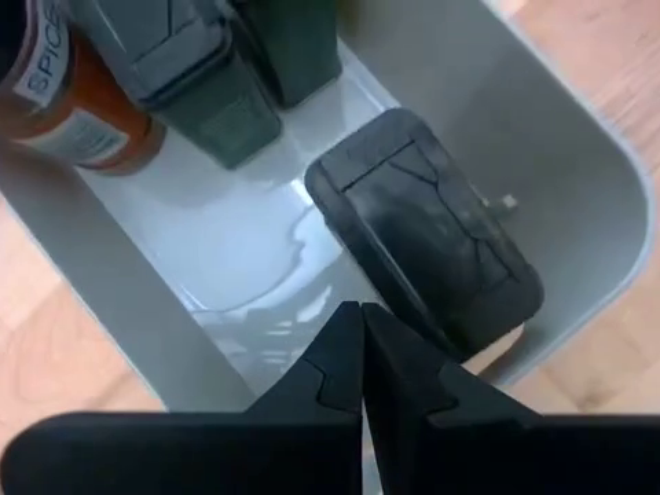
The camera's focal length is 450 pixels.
estimated depth of the black ribbed-lid tin at (424, 248): 3.9 inches
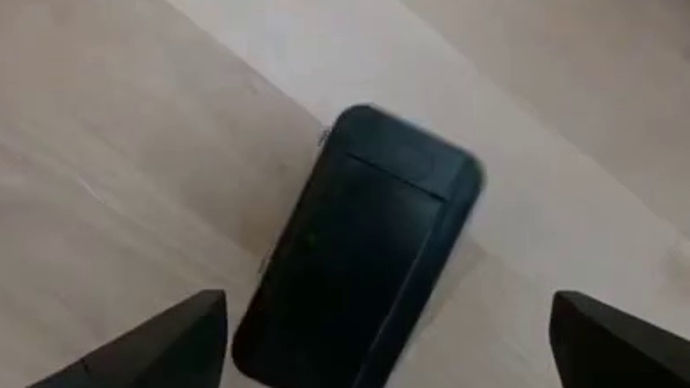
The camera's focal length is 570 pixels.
estimated depth of the spot at pixel (323, 270): 4.3 inches
